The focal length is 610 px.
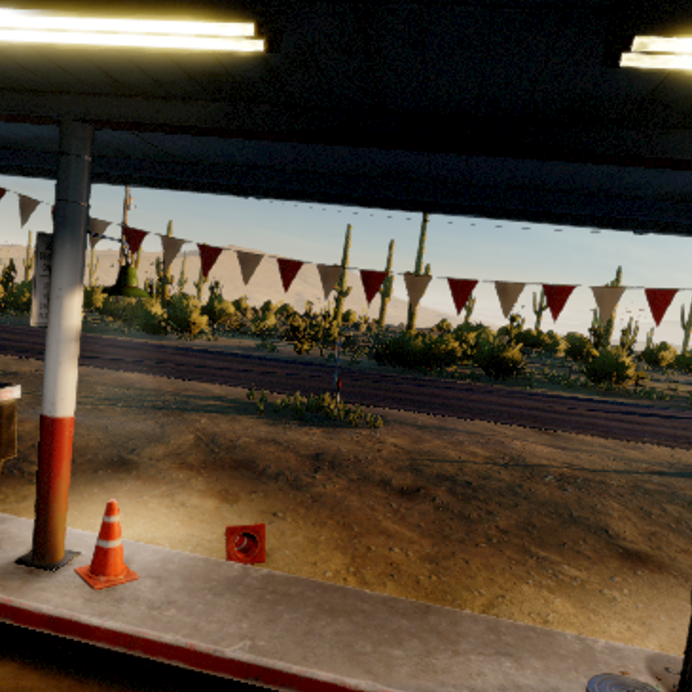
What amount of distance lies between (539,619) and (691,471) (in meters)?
8.06

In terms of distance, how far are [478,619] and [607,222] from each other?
424cm

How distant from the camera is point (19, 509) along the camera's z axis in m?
6.90

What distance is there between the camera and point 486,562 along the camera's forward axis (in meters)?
7.10

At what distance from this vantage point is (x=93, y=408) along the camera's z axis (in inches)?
475

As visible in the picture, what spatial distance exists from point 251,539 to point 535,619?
3.01m

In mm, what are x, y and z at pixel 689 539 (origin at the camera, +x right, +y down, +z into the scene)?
(4792, 2747, 8665)

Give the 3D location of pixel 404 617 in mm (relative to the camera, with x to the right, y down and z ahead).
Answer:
(509, 2411, 5273)

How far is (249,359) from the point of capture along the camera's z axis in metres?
23.4

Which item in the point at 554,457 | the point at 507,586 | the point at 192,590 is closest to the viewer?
the point at 192,590

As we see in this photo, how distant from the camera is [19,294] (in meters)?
32.7

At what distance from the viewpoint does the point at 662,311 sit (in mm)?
6554

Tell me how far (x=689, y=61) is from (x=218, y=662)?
465 centimetres

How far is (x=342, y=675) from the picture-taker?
428cm

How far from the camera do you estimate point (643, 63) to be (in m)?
2.92

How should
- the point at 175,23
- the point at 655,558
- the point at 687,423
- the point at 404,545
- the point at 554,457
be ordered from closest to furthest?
the point at 175,23
the point at 404,545
the point at 655,558
the point at 554,457
the point at 687,423

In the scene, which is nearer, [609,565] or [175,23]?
[175,23]

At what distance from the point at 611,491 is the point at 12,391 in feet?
30.2

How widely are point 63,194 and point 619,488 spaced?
973 centimetres

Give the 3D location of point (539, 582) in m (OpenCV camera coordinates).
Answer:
(2.15, 2.68, 6.79)

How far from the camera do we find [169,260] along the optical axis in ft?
24.3

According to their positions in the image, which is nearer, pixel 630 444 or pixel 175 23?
pixel 175 23

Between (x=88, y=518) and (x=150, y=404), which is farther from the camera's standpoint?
(x=150, y=404)
